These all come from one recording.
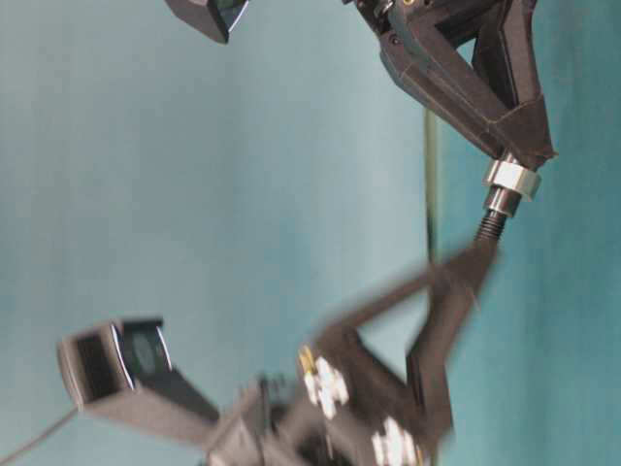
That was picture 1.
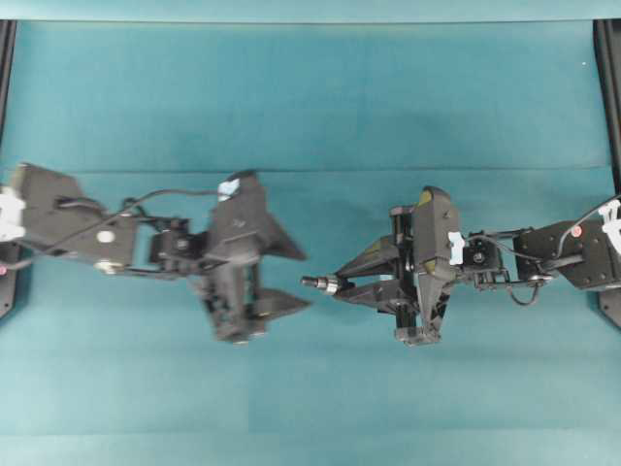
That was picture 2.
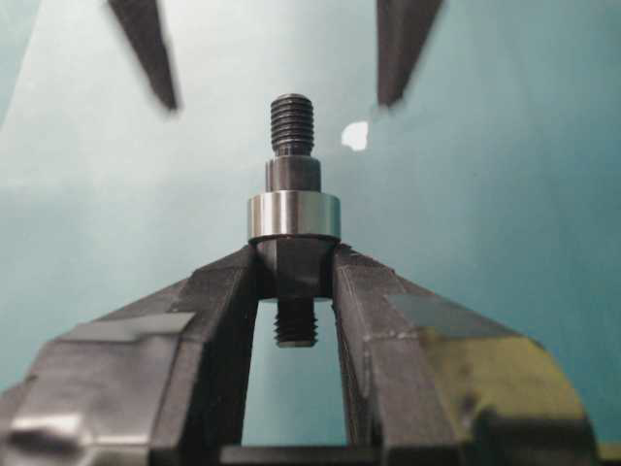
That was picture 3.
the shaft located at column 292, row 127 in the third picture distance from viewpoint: 16.2 cm
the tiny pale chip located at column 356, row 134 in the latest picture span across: 1.1 cm
